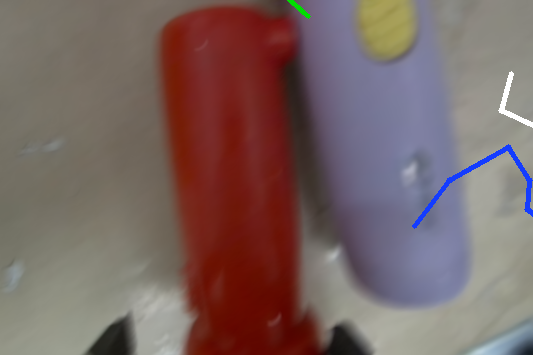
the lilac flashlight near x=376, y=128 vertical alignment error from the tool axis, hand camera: Up 0.057 meters
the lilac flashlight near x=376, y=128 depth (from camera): 0.084 meters
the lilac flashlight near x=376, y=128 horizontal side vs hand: Right
